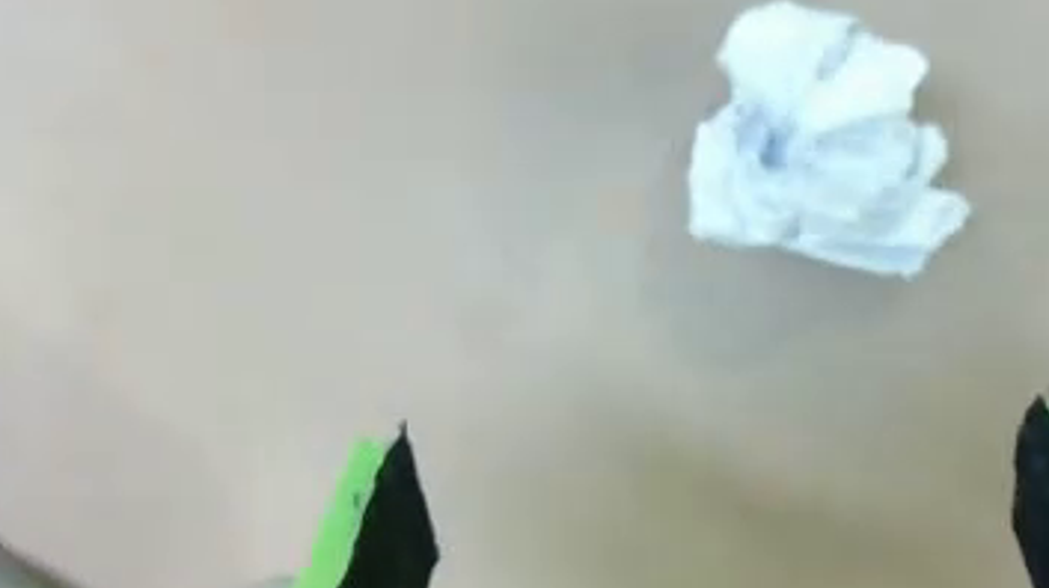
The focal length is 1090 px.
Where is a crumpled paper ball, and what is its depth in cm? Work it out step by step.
Location: (830, 141)
Edge pixels: (712, 114), (945, 160)
Span in pixels = √((945 − 712)² + (160 − 114)²) = 237 px
Physical span ≈ 4.6 cm
Distance from the camera = focal length × physical span / span in pixels = 1090 × 4.6 / 237 = 21.2 cm
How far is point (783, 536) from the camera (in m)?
0.222
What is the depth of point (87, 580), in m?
0.236
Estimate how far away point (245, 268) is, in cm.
23.9
